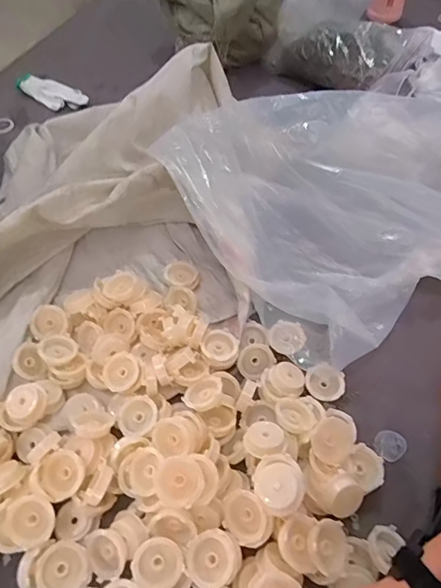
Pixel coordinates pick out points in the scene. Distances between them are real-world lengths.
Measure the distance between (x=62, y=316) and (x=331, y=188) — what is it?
1.557 feet

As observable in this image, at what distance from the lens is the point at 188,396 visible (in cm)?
55.9

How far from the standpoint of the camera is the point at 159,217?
0.793m

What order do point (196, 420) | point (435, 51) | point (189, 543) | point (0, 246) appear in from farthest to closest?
point (435, 51) > point (0, 246) > point (196, 420) > point (189, 543)

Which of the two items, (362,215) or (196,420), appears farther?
(362,215)

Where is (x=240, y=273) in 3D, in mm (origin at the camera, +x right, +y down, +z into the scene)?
(30, -30, 628)

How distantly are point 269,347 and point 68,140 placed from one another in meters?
0.606

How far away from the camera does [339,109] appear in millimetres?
756

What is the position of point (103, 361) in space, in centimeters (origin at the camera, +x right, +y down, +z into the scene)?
(-16.9, 9.8, 61.6)

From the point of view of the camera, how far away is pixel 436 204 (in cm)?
70.1

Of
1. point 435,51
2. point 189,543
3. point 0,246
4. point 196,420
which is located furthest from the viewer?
point 435,51

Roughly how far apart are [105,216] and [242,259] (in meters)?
0.301

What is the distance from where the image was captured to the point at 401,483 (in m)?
0.550

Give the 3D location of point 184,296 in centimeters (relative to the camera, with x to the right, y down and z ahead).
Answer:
(-5.6, 0.4, 67.1)

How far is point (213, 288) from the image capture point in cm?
71.3

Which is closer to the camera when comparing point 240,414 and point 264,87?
point 240,414

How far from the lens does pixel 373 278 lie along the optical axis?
66.9 cm

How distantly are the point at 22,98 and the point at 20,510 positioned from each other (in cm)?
100.4

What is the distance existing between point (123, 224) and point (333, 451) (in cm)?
53.6

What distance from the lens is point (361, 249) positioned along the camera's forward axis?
684 mm

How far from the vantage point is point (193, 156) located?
719 mm

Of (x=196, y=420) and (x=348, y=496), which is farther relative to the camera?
(x=196, y=420)

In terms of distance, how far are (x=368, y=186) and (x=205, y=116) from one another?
1.001 feet
